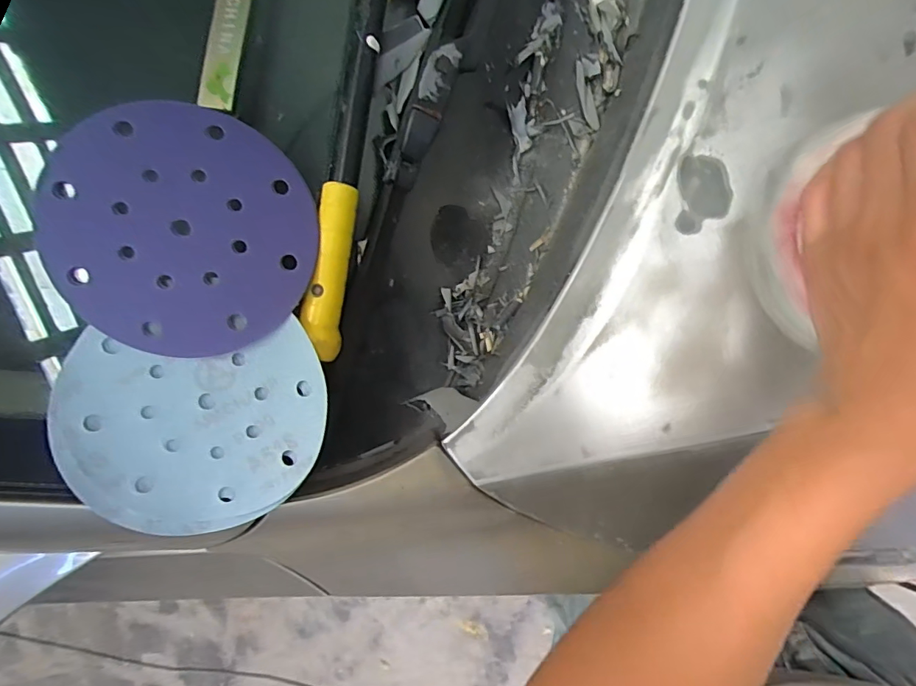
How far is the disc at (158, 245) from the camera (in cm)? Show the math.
Edge pixels: (33, 229), (318, 229)
True span ≈ 16.5 cm
Apparent span = 318 - 33 = 285 px
Focal length ≈ 500 px
Distance = focal length * true span / apparent span = 500 * 16.5 / 285 = 28.9 cm
